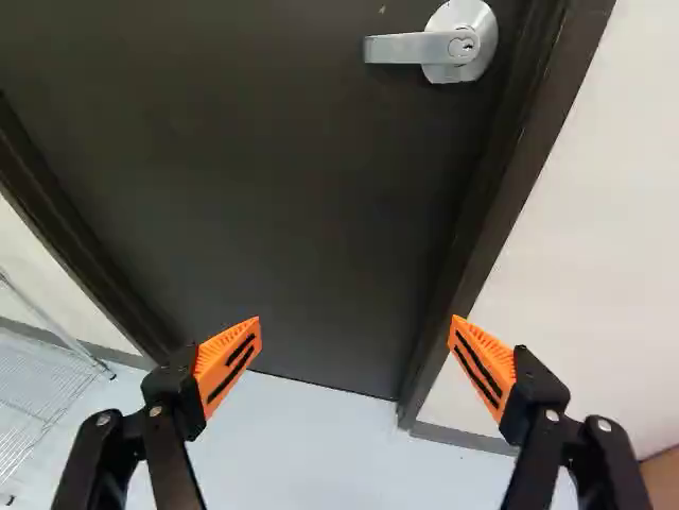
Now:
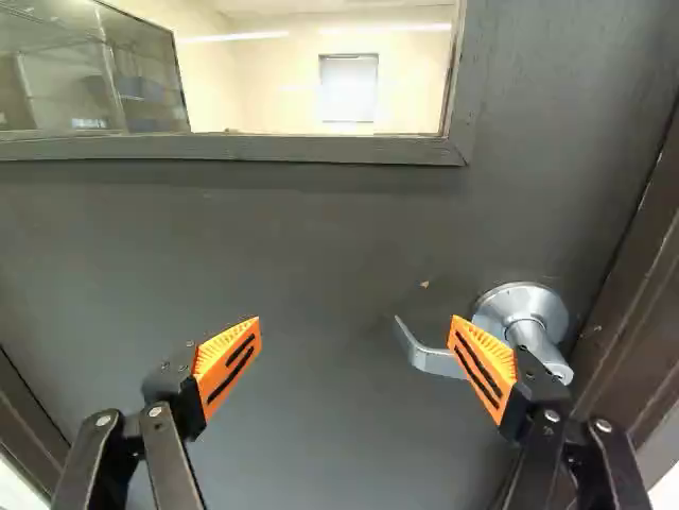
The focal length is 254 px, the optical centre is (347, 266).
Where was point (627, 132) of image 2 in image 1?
out of view
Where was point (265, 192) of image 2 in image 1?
out of view
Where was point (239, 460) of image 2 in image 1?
[247, 244]
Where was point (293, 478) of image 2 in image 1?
[289, 257]
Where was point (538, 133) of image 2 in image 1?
out of view
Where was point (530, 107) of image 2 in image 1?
out of view
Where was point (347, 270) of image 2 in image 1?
out of view
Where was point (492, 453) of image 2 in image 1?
[438, 206]
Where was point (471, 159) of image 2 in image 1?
out of view
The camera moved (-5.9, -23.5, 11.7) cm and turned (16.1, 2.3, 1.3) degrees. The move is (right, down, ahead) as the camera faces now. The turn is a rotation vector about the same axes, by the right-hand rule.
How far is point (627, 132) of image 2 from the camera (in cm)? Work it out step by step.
Match in image 1: out of view, so can't triangulate
Depth by eye ~ 17.9 cm
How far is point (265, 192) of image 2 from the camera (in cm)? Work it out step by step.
Match in image 1: out of view, so can't triangulate
Depth by eye ~ 24.9 cm
